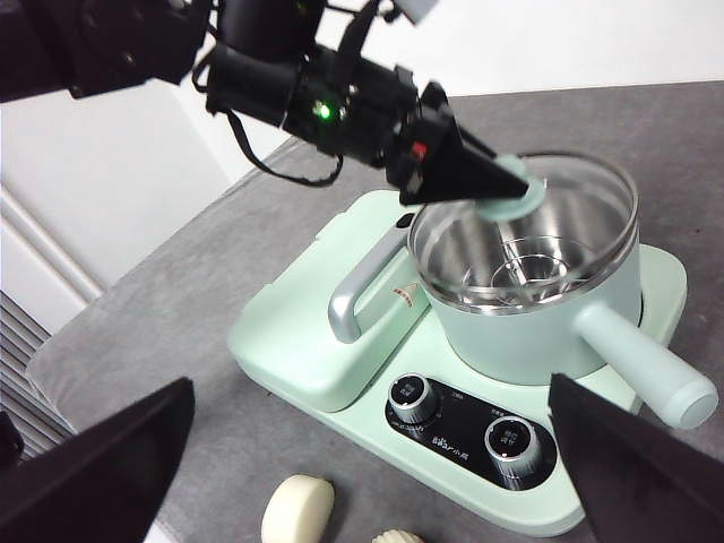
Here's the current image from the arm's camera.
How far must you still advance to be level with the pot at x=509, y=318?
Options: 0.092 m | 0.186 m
0.186 m
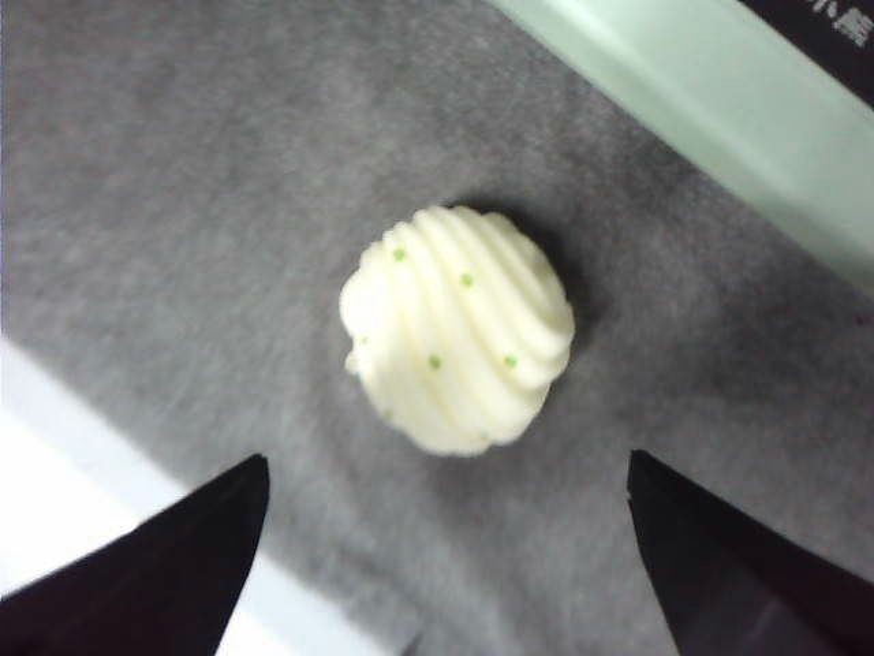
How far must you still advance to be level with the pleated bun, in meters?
0.019 m
